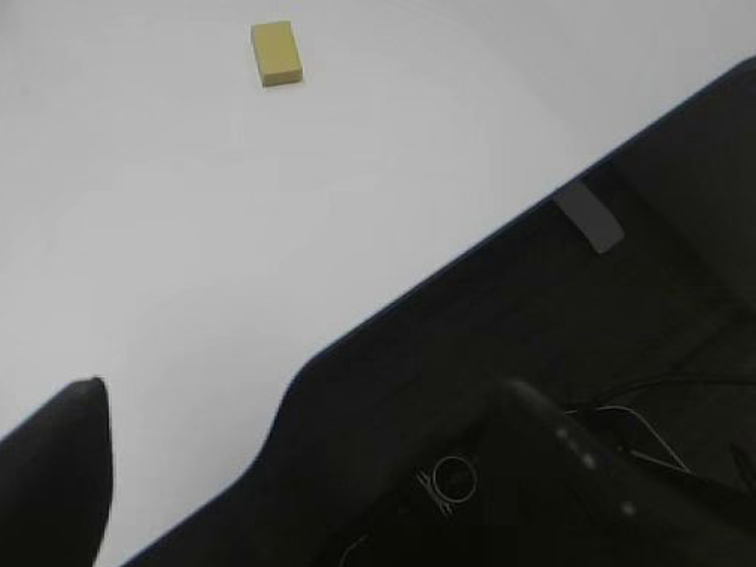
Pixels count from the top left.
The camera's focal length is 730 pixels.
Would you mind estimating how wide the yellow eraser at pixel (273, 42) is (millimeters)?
about 20 millimeters

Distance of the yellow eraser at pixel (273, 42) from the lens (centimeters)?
about 37.9 centimeters

